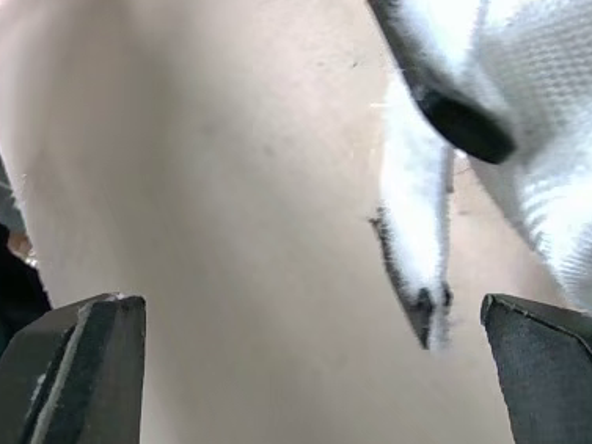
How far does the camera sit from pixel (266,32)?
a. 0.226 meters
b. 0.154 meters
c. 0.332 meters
a.

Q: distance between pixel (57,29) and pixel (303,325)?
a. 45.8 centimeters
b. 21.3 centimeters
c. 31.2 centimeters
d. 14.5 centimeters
b.

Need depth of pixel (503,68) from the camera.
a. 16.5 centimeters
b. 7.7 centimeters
b.

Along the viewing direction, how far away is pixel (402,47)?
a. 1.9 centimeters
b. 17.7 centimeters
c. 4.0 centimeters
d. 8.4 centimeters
d.

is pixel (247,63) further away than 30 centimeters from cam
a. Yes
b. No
b.

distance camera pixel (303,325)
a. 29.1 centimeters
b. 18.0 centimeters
b.

